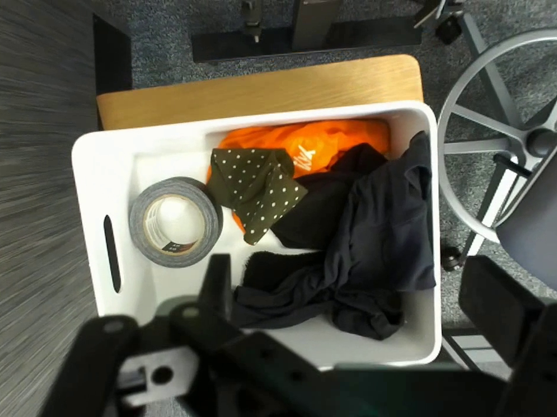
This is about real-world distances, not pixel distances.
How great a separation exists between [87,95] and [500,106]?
0.994m

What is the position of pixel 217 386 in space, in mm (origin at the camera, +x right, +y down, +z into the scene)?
(-14, 40, 97)

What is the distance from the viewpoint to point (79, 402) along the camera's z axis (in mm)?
82

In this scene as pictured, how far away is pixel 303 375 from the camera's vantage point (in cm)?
8.5

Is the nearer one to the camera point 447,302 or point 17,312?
point 17,312

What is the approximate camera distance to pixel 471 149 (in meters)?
1.115

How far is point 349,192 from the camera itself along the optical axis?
0.549 metres

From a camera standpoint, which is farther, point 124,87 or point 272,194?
point 124,87

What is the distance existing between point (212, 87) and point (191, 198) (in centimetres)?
16.2

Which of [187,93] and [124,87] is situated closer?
[187,93]

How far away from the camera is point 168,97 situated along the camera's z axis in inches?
23.68

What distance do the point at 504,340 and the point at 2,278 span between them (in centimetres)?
72.4

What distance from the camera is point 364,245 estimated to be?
1.740 ft

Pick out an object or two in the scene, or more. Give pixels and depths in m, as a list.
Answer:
- orange cloth [324,137]: 0.542 m
- dotted green cloth [252,184]: 0.550 m

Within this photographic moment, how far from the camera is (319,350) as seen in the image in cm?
53.1

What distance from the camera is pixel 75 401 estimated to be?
0.082m

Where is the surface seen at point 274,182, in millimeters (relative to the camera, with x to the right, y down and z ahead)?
(-5, -31, 516)

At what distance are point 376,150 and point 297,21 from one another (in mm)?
460
